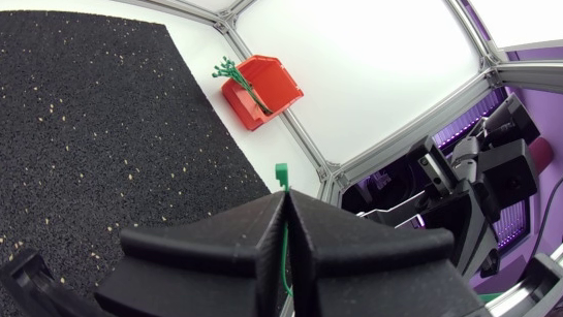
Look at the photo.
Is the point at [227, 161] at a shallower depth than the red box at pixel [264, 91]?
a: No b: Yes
b
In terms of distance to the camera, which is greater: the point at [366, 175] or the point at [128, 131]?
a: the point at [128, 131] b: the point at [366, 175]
b
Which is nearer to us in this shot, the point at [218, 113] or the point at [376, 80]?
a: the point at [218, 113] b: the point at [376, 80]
a
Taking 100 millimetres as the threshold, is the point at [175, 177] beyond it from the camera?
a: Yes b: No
a
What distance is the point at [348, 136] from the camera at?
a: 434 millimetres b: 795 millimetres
b
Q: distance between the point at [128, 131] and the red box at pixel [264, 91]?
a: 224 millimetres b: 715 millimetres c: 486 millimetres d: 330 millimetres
c
